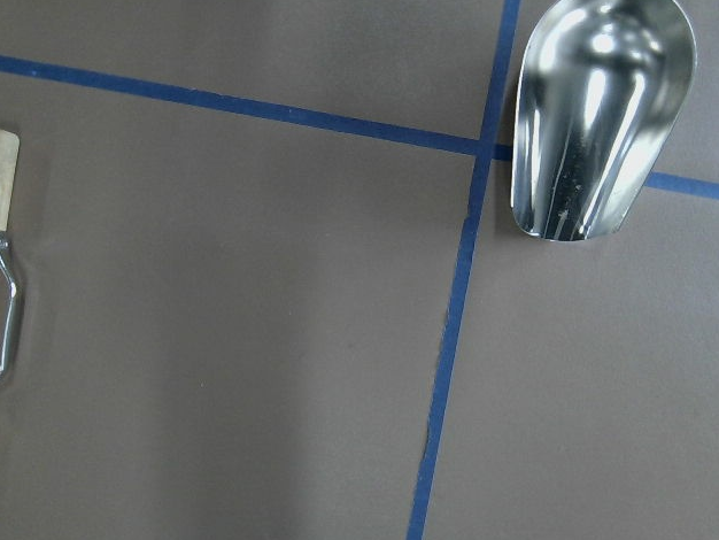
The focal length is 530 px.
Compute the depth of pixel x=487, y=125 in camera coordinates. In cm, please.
33.9 centimeters
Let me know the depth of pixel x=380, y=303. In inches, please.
13.4 inches
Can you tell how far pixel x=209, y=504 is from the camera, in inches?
13.6 inches
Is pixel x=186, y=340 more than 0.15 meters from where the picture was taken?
Yes
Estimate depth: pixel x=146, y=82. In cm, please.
33.4 centimeters
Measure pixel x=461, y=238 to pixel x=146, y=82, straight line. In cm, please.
22.2 centimeters
